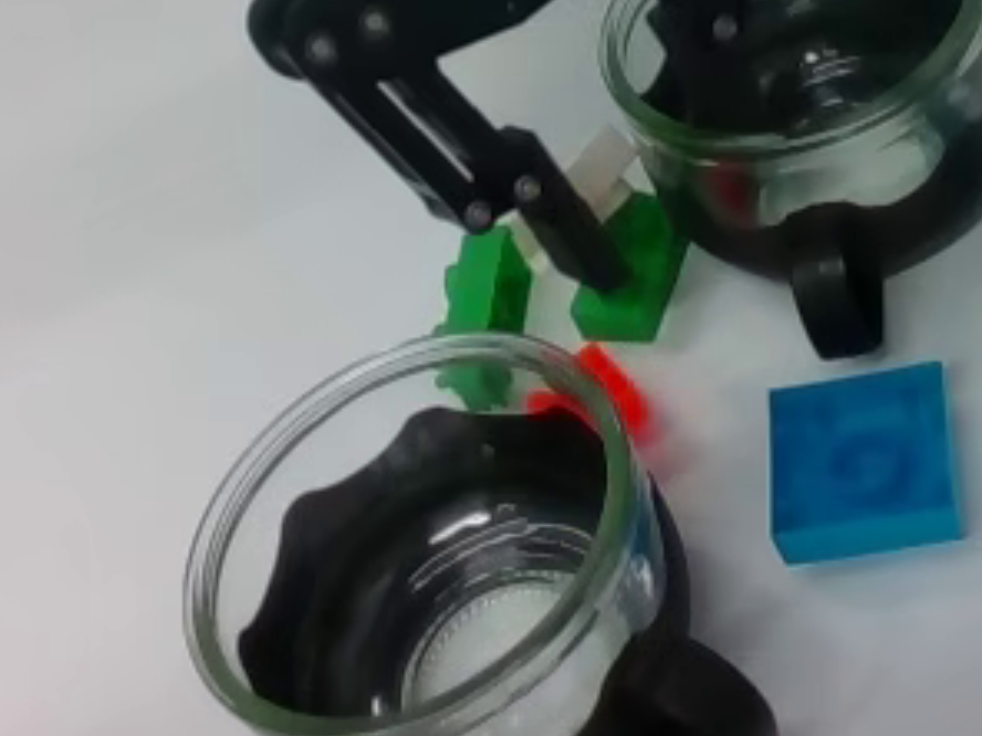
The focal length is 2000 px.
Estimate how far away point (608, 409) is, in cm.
32.6
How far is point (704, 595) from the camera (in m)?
0.354
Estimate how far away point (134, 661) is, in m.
0.382
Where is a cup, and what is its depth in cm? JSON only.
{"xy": [432, 588], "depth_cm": 36.1}
